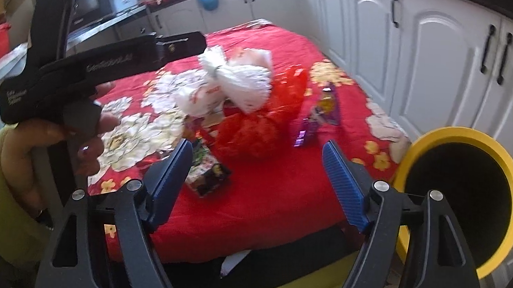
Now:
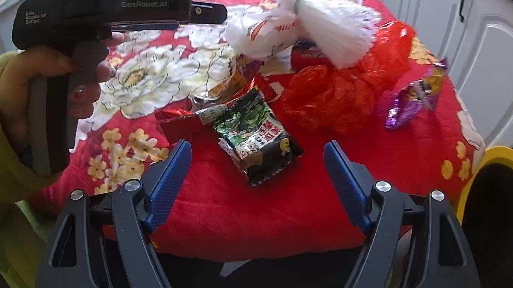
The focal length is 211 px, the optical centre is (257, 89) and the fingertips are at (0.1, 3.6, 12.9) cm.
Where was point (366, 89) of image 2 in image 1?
[267, 123]
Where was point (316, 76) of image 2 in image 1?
[231, 122]
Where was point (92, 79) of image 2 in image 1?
[91, 136]
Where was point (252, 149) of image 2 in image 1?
[198, 175]
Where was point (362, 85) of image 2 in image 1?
[263, 121]
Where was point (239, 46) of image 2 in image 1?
[186, 109]
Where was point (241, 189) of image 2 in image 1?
[196, 202]
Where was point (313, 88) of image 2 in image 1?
[230, 130]
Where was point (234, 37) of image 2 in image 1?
[181, 103]
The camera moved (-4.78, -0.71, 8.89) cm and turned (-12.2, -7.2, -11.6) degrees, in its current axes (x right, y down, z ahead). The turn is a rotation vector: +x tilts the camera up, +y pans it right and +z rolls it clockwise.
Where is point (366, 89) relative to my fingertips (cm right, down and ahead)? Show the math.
Same point in image 1: (267, 123)
Lens distortion: too large to triangulate
Depth ≈ 15.2 cm
Right of the camera ≈ 8.6 cm
Down from the camera ≈ 0.0 cm
From the fingertips = (right, down, depth) - fingertips = (8.6, 0.0, 15.2) - (0.1, 3.6, 12.9) = (8.5, -3.6, 2.3) cm
Between the fingers? no
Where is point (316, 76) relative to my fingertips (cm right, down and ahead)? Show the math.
Same point in image 1: (231, 122)
Lens distortion: small
With the camera's turn undone = (231, 122) rotated by (12.2, 7.2, 11.6) degrees = (256, 74)
Parallax in x = 256 - 316 = -60 px
Pixels from centre = 256 - 257 = -1 px
Depth = (focal length · move right - pixels from centre · move ahead) / parallax = (211 · (-4.78) - (-1) · 8.89) / (-60) = (-1008.58 - (-8.89)) / (-60) = -999.69 / (-60) = 16.7 cm
Right of the camera = (x - centre x) · depth / focal length = (316 - 257) · 16.7 / 211 = 4.7 cm
Down from the camera = (y - centre y) · depth / focal length = (76 - 89) · 16.7 / 211 = -1.0 cm
From the fingertips = (right, down, depth) - fingertips = (4.7, -1.0, 16.7) - (0.1, 3.6, 12.9) = (4.6, -4.6, 3.8) cm
Between the fingers? no
